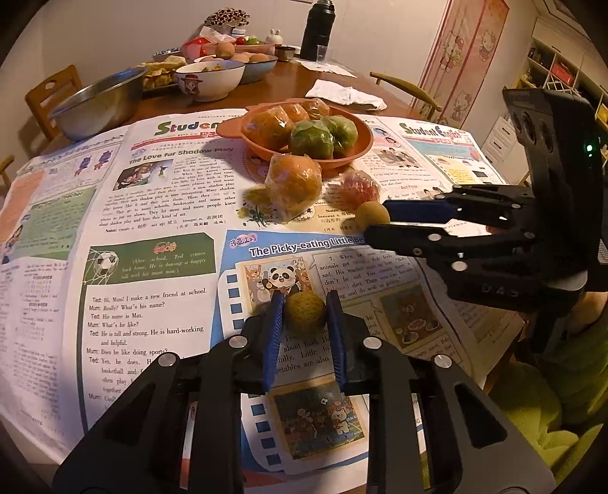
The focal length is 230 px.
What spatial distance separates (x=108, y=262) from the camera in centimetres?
12.1

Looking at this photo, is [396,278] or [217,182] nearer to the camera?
[396,278]

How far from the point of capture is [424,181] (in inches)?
9.67

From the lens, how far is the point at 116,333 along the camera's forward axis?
0.10m

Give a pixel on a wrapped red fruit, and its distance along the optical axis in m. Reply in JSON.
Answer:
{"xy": [359, 187], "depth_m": 0.176}

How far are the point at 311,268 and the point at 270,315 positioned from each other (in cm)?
5.7

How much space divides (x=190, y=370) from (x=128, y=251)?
0.370 ft

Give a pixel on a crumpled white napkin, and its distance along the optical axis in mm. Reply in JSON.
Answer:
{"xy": [345, 95], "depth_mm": 401}

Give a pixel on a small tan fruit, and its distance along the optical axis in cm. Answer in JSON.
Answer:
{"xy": [304, 312], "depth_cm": 11.0}

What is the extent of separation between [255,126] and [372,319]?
0.18 metres

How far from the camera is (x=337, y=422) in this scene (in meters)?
0.09

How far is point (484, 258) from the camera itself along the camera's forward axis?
3.73 inches

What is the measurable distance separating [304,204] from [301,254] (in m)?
0.04

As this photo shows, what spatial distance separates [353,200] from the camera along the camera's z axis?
17.9cm

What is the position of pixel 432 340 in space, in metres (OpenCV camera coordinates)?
(0.084, 0.064, 0.127)

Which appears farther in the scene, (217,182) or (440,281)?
(217,182)

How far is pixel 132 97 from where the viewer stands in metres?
0.22

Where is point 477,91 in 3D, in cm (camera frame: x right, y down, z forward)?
(170.0, -148.3, 143.5)

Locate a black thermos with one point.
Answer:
[318,28]

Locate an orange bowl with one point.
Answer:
[357, 151]

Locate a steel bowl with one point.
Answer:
(97, 102)

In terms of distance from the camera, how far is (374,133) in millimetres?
305

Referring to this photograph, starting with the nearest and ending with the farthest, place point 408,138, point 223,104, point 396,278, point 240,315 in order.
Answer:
point 240,315
point 396,278
point 223,104
point 408,138
